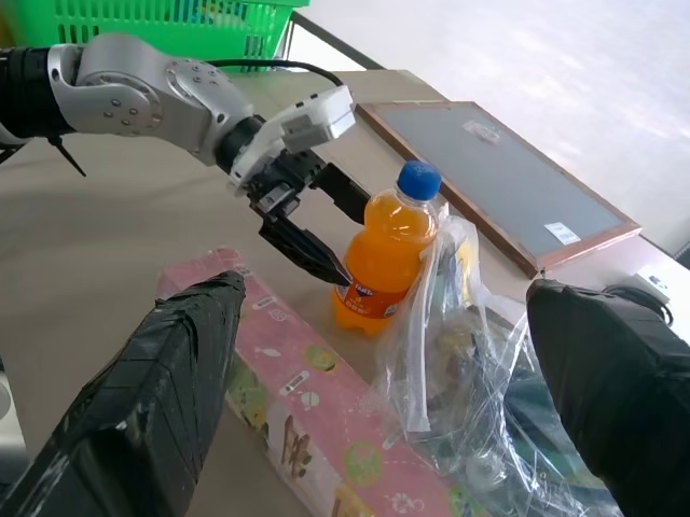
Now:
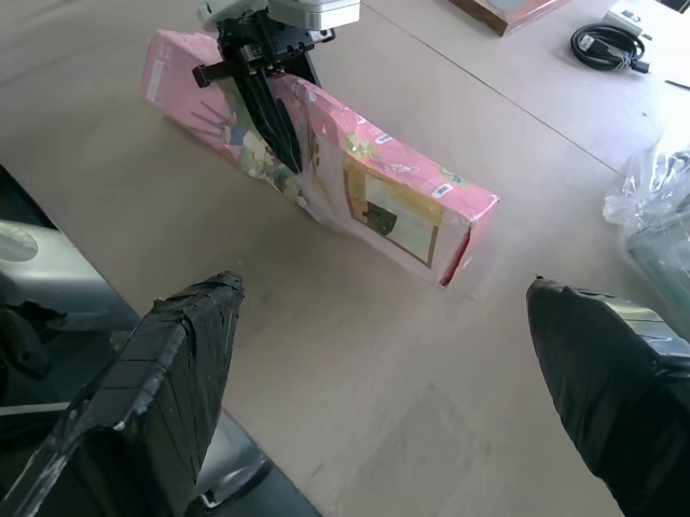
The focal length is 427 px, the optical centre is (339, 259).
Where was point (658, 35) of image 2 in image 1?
[687, 305]
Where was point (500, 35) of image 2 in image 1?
[531, 278]
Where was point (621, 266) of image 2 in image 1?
out of view
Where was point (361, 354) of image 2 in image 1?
out of view
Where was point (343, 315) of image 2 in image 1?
out of view
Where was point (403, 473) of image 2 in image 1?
out of view
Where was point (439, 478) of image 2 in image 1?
out of view
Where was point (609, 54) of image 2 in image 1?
hidden
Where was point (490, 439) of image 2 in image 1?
out of view
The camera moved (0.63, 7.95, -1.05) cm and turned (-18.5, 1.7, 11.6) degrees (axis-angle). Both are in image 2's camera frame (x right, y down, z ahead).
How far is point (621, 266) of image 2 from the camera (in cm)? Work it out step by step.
Same point in image 1: out of view, so can't triangulate
Depth by eye ~ 33.4 cm
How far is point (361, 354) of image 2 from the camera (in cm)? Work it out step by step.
Same point in image 1: out of view, so can't triangulate
Depth by eye ~ 27.7 cm
